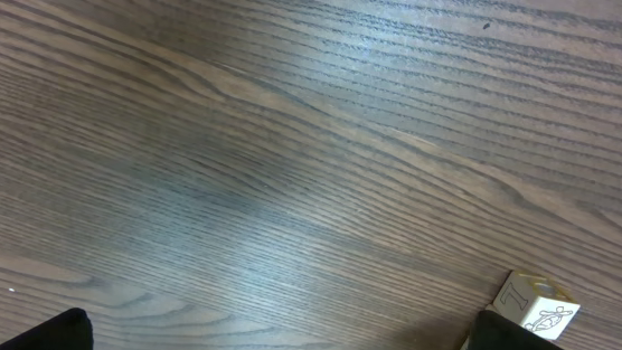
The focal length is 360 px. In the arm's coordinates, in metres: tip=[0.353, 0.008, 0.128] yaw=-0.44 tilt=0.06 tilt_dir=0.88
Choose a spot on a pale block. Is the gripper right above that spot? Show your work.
Pale block: pixel (533, 302)
Where the gripper would land: (270, 170)
Gap right in the image ~ 0.168 m
Gap up in the image ~ -0.077 m
Image right, in the arm's axes = (cos(yaw), sin(yaw)) = (cos(-0.44), sin(-0.44)) = (0.905, -0.426)
Image up, in the arm's axes = (-sin(yaw), cos(yaw)) = (0.426, 0.905)
Move = gap right * image right + gap up * image up = 0.168 * (0.905, -0.426) + (-0.077) * (0.426, 0.905) = (0.119, -0.141) m
New position = tip + move = (0.353, 0.008) + (0.119, -0.141) = (0.472, -0.133) m
Length of the move = sqrt(0.119**2 + (-0.141)**2) = 0.185 m
Lined up (within 0.02 m)? 0.185 >= 0.02, so no
